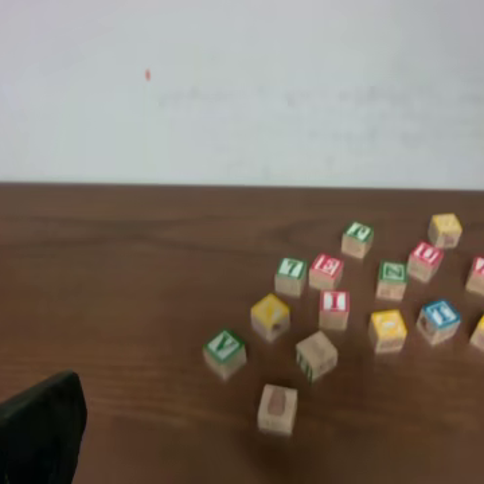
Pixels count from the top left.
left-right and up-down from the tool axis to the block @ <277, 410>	left 1.1cm and down 22.7cm
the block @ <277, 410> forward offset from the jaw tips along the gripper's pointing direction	20.6cm
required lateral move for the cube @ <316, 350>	right
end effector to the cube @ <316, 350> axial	26.1cm
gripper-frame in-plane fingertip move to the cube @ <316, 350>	right 2.5cm and down 20.6cm
